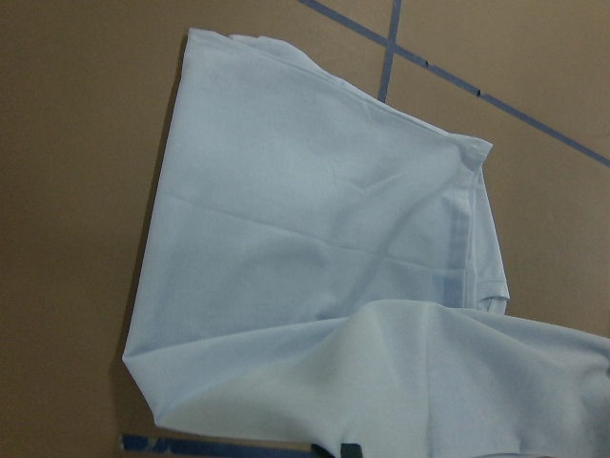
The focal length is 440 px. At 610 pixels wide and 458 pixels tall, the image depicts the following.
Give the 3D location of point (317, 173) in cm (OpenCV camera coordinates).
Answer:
(1.1, -5.3, 40.5)

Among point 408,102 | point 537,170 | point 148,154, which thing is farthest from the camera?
point 537,170

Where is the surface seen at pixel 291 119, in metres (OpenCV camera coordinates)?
(-0.013, -0.101, 0.401)

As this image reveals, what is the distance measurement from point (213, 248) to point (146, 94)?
0.132m

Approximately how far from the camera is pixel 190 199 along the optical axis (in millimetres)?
352

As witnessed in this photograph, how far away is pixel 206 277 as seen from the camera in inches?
13.82

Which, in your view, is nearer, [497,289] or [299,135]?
[299,135]

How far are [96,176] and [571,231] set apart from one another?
53.8 centimetres

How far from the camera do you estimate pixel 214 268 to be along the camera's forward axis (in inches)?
13.97

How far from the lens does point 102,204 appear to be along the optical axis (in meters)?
0.326

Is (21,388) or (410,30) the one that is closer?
(21,388)

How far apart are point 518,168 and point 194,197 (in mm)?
384

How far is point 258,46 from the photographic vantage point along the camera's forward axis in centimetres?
39.6

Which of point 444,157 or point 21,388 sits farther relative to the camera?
point 444,157

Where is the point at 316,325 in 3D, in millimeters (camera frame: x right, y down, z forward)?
(10, 81, 381)

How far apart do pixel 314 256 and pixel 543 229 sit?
0.313 metres

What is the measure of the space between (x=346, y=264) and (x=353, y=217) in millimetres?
45

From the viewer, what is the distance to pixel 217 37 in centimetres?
37.9

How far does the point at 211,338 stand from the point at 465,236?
28.3 cm

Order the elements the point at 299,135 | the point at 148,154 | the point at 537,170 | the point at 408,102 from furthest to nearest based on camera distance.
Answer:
the point at 537,170
the point at 408,102
the point at 299,135
the point at 148,154

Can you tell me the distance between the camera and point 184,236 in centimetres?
34.7

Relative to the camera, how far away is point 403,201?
0.441 m

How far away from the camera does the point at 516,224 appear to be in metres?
0.512
